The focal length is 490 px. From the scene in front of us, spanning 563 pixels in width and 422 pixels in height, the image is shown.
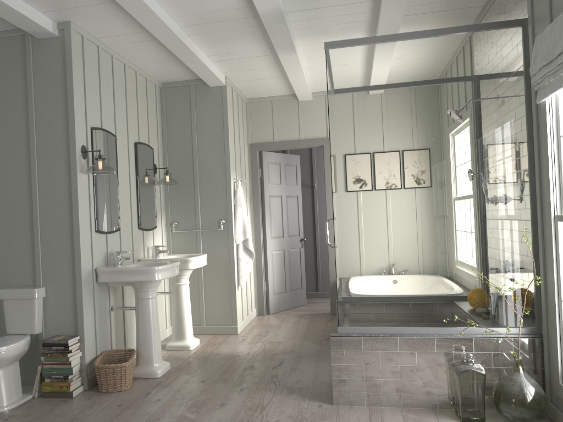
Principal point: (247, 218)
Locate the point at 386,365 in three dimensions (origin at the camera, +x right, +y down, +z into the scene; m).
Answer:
(0.88, 0.93, 3.07)

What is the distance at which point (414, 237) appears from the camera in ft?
10.1

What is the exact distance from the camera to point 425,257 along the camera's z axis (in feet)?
10.0

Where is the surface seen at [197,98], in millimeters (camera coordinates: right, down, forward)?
(-549, -1317, 5308)

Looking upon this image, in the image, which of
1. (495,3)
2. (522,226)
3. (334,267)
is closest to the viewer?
(522,226)

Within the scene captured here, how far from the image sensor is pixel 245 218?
210 inches

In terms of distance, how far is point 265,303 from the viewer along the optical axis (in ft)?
20.4

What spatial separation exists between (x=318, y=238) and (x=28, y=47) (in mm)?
4815

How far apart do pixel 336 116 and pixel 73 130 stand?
6.40 ft

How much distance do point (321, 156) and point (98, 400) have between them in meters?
4.99

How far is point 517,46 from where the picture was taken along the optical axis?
9.64ft

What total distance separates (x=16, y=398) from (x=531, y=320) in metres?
3.46

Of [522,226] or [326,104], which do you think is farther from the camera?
[326,104]

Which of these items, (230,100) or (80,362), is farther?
(230,100)

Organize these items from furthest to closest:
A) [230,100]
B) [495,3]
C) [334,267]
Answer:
[334,267]
[230,100]
[495,3]

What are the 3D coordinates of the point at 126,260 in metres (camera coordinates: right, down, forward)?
(-1.01, 0.35, 4.03)

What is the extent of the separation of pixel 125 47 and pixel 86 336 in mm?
2457

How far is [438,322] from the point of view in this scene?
3.04 meters

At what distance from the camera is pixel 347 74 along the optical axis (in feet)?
10.3

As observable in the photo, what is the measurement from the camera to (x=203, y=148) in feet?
17.4

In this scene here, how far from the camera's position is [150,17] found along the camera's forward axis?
11.2 ft

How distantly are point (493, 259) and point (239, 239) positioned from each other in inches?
110
